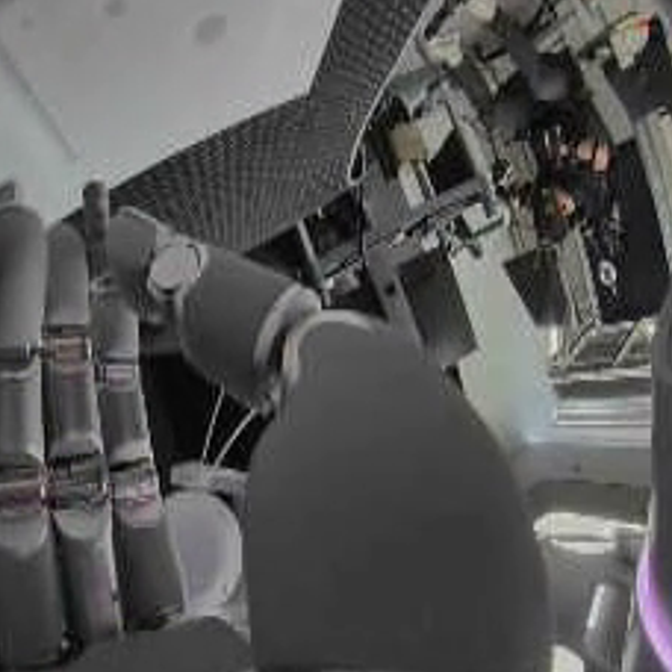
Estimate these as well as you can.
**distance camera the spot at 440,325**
Looks like 136.5 cm.

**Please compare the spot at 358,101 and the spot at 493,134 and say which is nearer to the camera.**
The spot at 358,101 is nearer the lens.

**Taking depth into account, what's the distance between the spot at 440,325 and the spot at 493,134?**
It's about 159.8 cm.

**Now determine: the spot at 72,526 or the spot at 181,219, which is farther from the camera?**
The spot at 181,219 lies farther out.

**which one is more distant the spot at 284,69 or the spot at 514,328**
The spot at 514,328 is deeper.

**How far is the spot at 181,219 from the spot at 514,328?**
Roughly 352.4 cm in a straight line.

